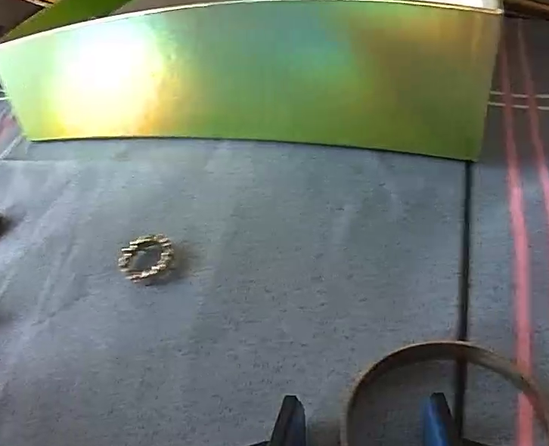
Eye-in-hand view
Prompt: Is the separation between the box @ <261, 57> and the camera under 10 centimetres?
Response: no

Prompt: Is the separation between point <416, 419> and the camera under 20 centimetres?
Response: yes

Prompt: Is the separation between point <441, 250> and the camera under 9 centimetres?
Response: no

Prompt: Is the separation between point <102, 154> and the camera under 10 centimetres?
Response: no

